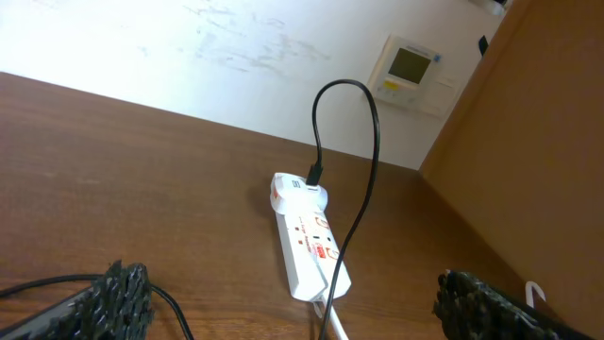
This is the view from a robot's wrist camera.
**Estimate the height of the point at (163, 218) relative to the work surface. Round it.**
0 cm

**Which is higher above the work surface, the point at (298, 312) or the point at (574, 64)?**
The point at (574, 64)

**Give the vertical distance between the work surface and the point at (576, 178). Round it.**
18 cm

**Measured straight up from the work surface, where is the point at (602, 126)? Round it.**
26 cm

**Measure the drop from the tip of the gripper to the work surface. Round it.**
18 cm

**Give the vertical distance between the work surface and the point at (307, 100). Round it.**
9 cm

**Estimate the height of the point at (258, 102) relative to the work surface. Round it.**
6 cm

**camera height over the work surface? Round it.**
25 cm

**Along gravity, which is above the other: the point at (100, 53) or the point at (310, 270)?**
The point at (100, 53)

